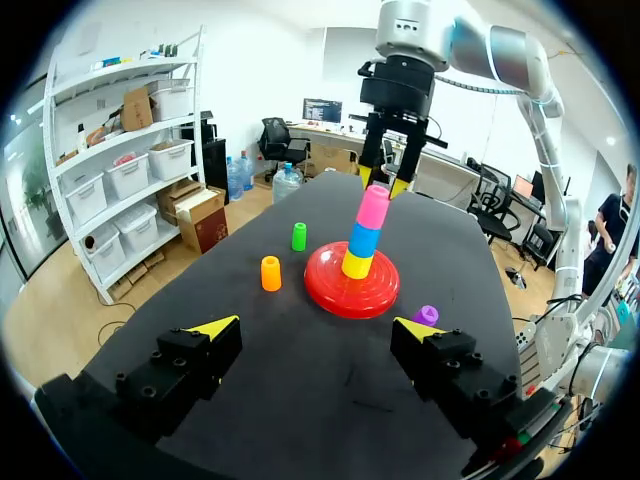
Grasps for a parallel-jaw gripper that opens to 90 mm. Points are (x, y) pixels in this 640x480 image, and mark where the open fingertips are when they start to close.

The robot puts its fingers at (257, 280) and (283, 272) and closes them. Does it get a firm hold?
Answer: Yes

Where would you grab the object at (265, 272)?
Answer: [[255, 277], [286, 275]]

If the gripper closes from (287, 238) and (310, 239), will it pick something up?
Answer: Yes

